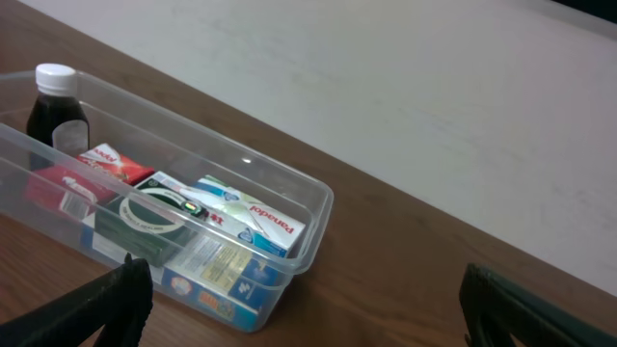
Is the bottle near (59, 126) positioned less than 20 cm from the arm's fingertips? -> no
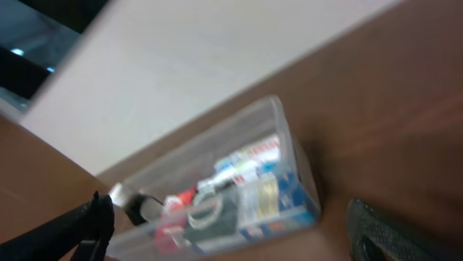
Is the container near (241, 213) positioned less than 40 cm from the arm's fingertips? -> yes
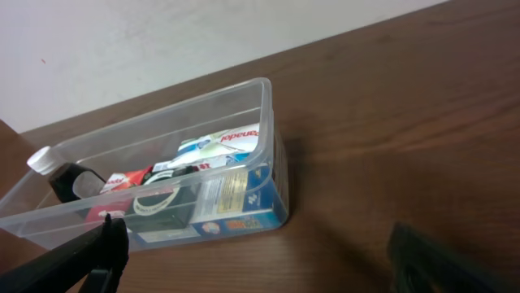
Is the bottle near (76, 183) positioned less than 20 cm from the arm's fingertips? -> no
